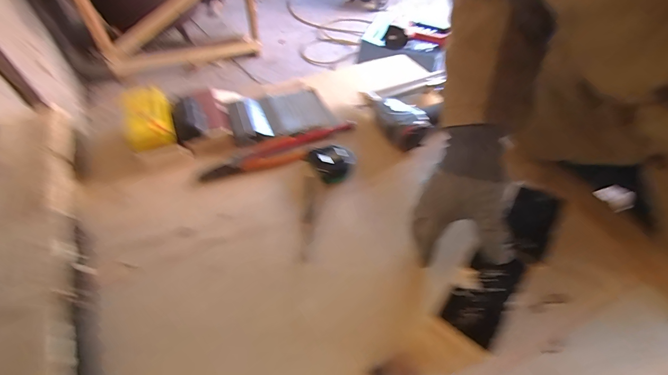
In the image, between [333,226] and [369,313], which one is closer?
[369,313]

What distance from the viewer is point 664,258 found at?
427 mm

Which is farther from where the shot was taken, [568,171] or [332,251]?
[568,171]

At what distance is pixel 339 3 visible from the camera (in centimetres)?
224.3

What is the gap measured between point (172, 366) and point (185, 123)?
35.5 cm

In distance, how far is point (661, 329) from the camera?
14.92 inches

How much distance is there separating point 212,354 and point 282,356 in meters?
0.080

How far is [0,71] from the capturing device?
924 millimetres

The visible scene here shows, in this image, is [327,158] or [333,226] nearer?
[333,226]

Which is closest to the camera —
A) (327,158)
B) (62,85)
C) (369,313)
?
(369,313)

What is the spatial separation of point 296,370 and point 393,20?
8.110ft

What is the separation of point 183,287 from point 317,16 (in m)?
2.106

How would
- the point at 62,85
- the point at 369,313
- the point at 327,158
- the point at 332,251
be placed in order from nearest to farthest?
the point at 369,313, the point at 332,251, the point at 327,158, the point at 62,85

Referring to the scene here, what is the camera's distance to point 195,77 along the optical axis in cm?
158.3

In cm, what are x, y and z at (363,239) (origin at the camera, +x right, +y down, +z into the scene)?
(4.1, 7.2, 42.8)

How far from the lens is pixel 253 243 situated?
44.0cm

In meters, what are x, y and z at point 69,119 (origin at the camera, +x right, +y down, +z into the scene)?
(-0.442, -0.113, 0.518)

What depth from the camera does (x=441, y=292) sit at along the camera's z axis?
14.15 inches

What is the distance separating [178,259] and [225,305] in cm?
9.2

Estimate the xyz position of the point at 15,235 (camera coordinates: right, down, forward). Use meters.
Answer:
(-0.374, 0.057, 0.364)

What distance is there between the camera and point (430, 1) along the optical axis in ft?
7.813

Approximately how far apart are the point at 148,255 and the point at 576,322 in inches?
21.76

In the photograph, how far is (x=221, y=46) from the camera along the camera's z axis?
1657 mm
